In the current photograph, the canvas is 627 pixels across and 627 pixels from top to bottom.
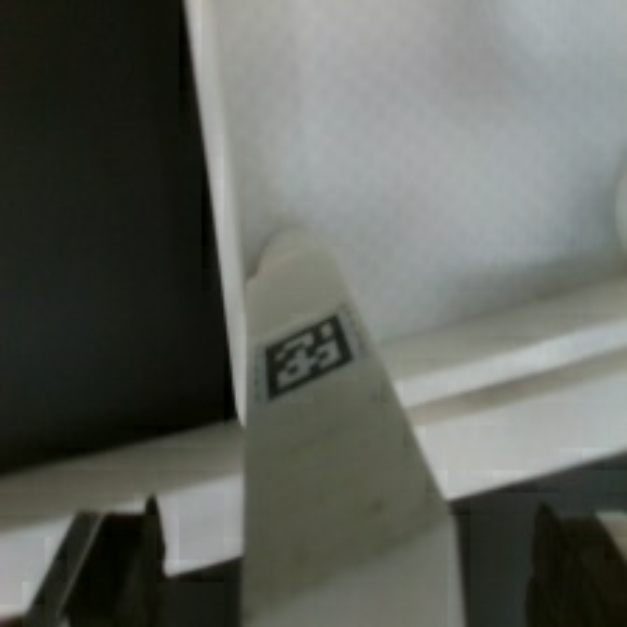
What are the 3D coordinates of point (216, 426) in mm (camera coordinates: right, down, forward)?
(-44, 29, 192)

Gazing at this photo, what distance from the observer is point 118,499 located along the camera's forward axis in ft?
0.55

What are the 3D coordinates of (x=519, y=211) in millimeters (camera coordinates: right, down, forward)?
(87, -24, 191)

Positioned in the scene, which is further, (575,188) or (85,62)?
(575,188)

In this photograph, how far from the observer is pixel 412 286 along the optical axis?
19.2cm

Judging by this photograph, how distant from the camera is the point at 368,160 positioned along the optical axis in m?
0.18

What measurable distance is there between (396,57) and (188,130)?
0.08 meters

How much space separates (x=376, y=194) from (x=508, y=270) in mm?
63

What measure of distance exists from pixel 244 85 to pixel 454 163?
0.09 meters

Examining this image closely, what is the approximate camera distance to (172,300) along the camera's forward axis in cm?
18.3

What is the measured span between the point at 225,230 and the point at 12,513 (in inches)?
4.09

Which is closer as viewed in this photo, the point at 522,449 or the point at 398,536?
the point at 398,536

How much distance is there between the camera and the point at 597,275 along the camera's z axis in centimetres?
19.9

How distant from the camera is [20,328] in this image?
0.18 metres

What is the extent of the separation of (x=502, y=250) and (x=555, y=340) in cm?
3.0

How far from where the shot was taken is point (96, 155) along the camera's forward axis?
0.17 metres

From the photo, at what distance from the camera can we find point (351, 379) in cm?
9.6

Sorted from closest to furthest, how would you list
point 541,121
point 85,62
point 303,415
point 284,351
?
point 303,415
point 284,351
point 85,62
point 541,121

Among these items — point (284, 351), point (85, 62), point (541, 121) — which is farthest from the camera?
point (541, 121)

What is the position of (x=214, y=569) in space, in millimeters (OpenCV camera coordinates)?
(-48, 68, 204)

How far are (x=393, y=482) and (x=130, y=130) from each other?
140 millimetres

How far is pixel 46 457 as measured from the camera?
0.19m

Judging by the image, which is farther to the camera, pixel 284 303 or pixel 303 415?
pixel 284 303
